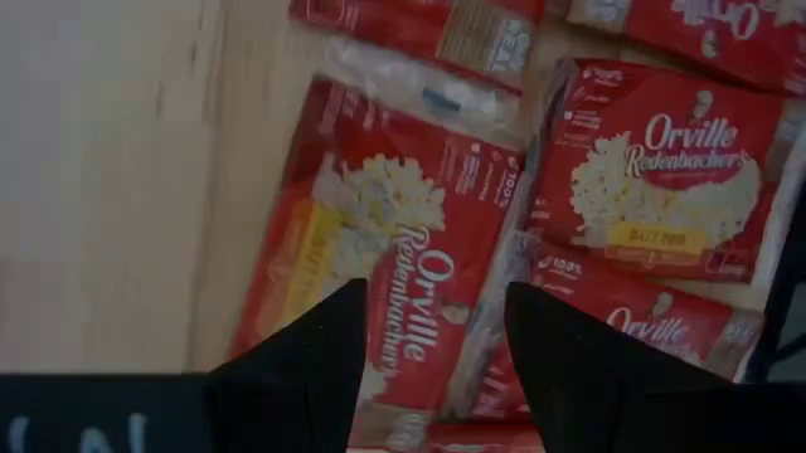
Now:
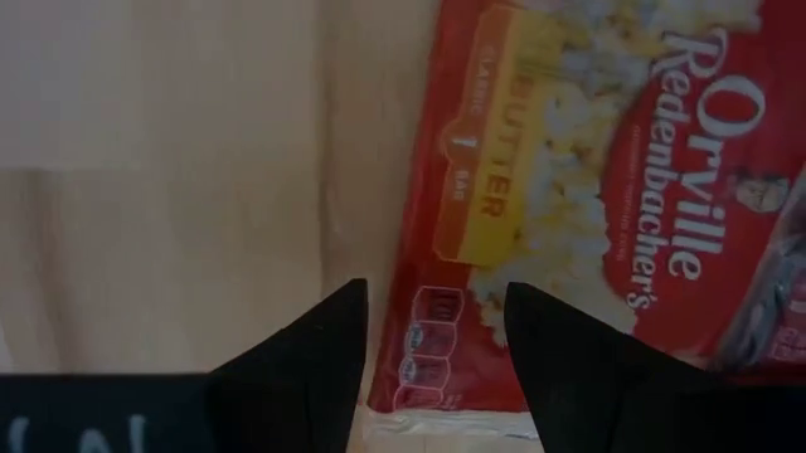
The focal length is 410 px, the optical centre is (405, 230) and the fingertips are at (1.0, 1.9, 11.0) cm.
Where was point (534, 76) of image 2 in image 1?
[327, 237]
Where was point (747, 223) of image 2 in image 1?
[449, 329]
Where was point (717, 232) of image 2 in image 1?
[433, 333]
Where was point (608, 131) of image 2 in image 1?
[369, 271]
